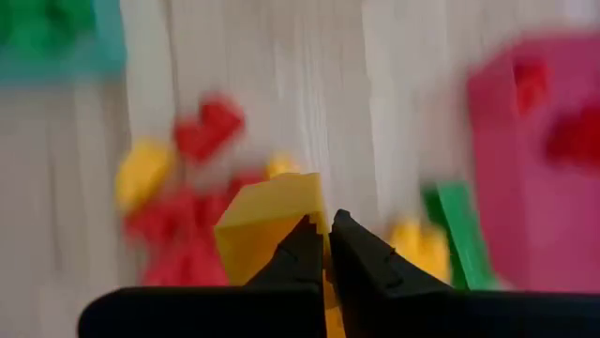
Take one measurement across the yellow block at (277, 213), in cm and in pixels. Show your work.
Actual span ≈ 4.1 cm
Endpoints: (219, 250), (320, 188)
Apparent span = √((320 - 219)² + (250 - 188)²) = 119 px
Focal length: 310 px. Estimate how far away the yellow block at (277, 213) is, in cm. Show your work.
Depth = focal length · actual span / apparent span = 310 · 4.1 / 119 = 10.7 cm
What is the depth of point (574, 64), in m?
0.343
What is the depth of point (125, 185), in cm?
25.7
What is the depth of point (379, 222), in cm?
31.5
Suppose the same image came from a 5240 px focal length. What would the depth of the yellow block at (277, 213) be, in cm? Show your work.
Depth = focal length · actual span / apparent span = 5240 · 4.1 / 119 = 180.5 cm
